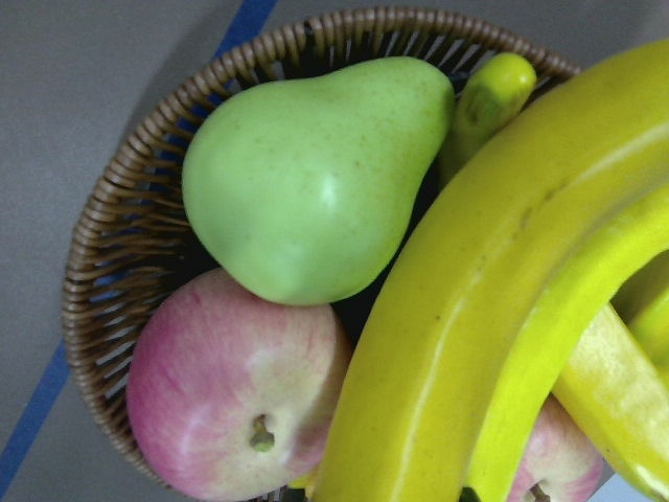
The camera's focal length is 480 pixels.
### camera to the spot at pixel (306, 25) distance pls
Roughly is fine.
140 mm

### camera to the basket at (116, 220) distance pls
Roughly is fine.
158 mm

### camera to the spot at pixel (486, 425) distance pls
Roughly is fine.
153 mm

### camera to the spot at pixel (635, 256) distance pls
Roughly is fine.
153 mm

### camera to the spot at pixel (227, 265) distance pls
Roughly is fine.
140 mm

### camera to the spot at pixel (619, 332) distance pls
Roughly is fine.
180 mm

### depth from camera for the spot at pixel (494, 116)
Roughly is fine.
135 mm

